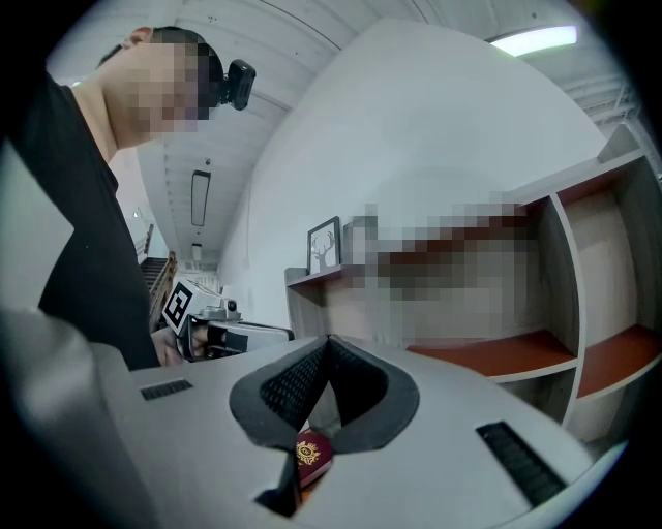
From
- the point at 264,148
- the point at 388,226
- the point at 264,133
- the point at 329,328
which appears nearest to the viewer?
the point at 388,226

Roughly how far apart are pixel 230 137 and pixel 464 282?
2.135 metres

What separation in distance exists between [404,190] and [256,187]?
152.2cm

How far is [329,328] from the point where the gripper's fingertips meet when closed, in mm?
454

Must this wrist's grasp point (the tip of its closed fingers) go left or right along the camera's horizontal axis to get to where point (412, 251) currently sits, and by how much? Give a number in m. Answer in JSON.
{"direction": "right", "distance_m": 0.154}

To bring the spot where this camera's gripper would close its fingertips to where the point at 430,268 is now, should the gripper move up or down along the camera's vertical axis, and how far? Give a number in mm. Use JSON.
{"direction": "up", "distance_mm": 44}

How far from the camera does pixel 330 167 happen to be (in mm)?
572

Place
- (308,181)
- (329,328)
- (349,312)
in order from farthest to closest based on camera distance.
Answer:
(308,181)
(329,328)
(349,312)

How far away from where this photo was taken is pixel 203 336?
0.157m

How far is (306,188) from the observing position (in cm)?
68.8

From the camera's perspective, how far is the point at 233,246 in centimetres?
202.6

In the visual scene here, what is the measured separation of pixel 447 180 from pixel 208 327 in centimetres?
50.5

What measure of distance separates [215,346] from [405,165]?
0.537m

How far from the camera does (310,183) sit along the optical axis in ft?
2.191

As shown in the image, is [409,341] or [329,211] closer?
[409,341]

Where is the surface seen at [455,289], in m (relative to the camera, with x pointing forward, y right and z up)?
(0.267, 0.255, -0.053)

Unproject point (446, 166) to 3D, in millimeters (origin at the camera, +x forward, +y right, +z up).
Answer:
(274, 263, 222)

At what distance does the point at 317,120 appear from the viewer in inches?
27.16

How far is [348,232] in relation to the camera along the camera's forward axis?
0.475 meters

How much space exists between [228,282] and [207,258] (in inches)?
81.31

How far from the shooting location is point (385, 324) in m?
0.378

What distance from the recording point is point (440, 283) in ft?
0.956

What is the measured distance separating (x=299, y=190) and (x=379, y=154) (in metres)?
0.451

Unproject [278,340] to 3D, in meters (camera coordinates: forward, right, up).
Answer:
(0.167, -0.061, -0.090)

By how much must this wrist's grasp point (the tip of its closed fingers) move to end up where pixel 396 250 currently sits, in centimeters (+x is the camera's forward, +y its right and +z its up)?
(13.4, 11.3, 7.5)
